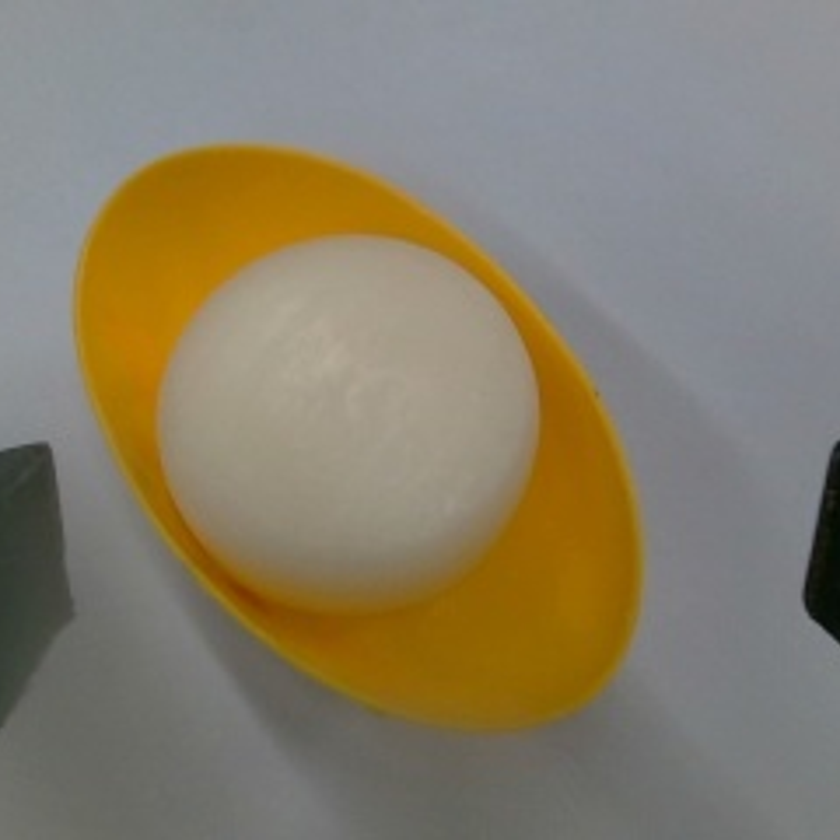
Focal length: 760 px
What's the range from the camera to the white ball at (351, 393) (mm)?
I'd say 123 mm.
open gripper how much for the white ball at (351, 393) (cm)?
I'd put it at 6.4 cm.
